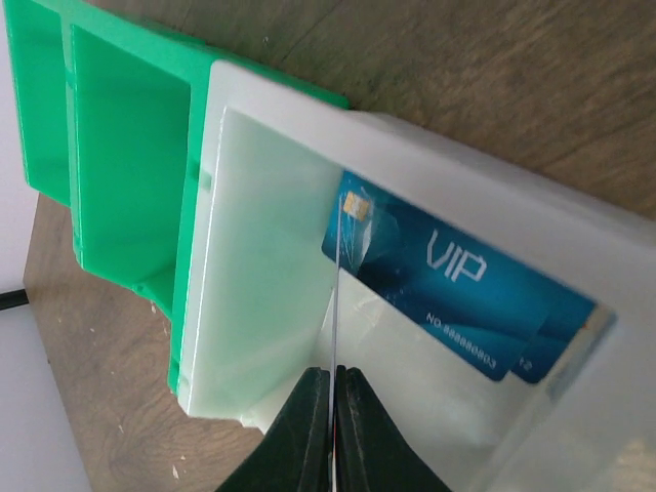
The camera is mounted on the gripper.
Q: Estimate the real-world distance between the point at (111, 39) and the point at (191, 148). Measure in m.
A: 0.068
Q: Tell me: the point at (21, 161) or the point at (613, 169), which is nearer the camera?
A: point at (613, 169)
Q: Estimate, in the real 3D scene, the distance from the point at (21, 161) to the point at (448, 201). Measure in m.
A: 0.642
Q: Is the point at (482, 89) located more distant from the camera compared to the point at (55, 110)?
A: no
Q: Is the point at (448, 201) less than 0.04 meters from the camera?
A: no
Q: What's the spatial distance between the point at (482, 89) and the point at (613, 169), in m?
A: 0.049
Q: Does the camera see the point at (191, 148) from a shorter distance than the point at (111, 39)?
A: yes
